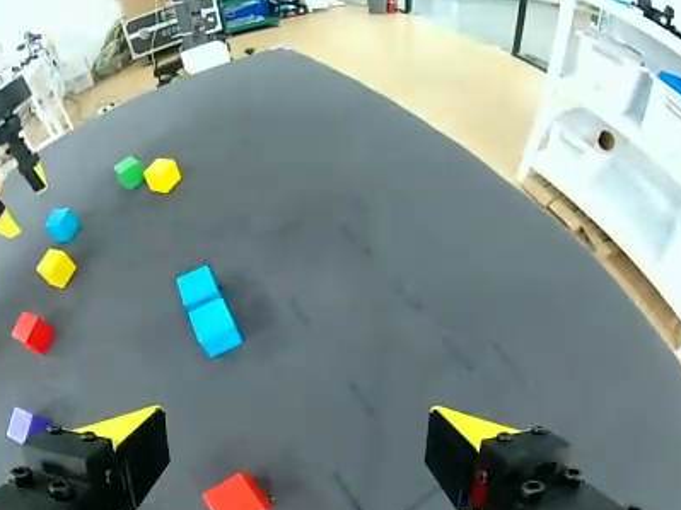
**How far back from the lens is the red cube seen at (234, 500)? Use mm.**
Around 174 mm.

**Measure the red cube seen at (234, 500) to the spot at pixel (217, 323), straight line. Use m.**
0.130 m or so.

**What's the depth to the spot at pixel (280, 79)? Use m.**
Its depth is about 0.593 m.

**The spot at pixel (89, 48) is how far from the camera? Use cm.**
I'd estimate 259.3 cm.

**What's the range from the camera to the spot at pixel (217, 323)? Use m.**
Estimated at 0.255 m.

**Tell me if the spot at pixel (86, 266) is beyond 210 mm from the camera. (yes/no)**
Yes.

